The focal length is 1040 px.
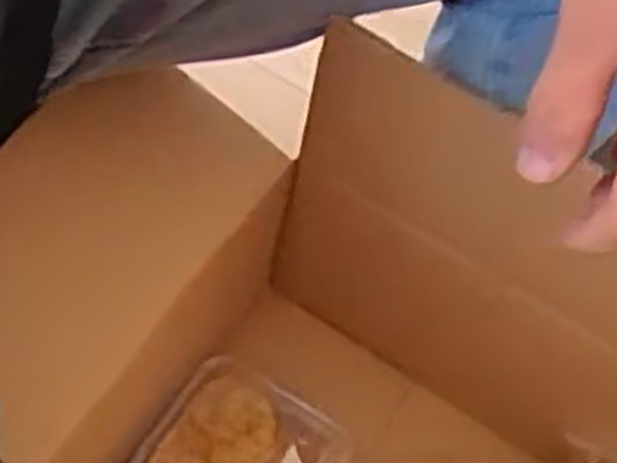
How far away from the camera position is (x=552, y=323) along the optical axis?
612mm

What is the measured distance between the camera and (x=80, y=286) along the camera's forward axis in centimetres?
63.4

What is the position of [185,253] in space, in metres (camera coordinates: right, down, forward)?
(-0.077, 0.014, 0.646)

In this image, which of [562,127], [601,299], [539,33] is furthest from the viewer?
[601,299]

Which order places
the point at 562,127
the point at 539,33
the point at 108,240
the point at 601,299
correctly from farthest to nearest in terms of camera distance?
1. the point at 108,240
2. the point at 601,299
3. the point at 539,33
4. the point at 562,127

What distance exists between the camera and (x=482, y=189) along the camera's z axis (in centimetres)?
57.8

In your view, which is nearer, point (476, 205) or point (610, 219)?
point (610, 219)

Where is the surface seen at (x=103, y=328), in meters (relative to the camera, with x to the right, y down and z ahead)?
(-0.126, 0.059, 0.630)

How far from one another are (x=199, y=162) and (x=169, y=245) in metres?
0.06

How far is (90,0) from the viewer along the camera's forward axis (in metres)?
0.49

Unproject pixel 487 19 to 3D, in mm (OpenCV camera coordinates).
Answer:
(85, -101, 503)

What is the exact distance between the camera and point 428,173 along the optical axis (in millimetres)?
593

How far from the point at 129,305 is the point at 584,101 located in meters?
0.37

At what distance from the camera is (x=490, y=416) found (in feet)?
2.29

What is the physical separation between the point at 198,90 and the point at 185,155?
0.04 meters

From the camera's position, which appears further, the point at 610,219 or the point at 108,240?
the point at 108,240

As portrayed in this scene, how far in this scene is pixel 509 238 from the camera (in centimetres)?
58.1

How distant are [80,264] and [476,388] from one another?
0.27 metres

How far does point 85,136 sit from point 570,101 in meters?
0.38

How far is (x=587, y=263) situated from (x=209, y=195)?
23.1 centimetres

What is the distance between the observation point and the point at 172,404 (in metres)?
0.69

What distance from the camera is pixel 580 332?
0.61 meters

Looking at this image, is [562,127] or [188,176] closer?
[562,127]
